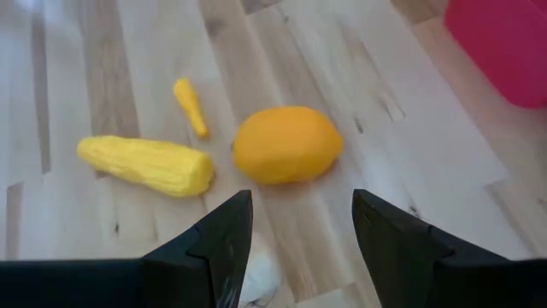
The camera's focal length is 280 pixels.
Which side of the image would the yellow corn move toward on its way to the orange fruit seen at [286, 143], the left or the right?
right
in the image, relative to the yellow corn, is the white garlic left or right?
right
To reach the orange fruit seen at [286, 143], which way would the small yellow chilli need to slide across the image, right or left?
right
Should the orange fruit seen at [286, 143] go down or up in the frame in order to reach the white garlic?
down
